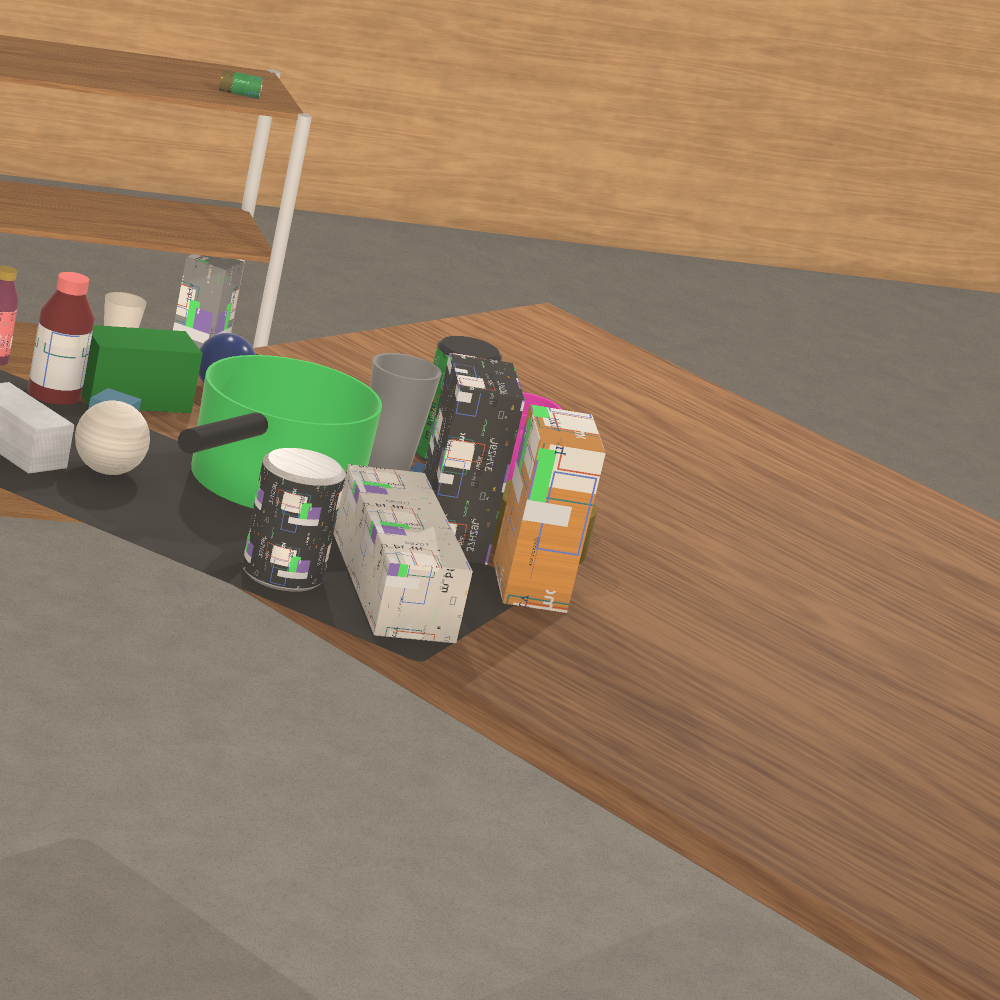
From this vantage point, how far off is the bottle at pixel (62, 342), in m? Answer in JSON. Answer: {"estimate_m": 3.0}
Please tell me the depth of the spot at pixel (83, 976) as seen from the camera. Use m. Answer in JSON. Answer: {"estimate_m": 3.6}
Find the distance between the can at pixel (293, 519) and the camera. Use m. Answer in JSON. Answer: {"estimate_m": 2.7}
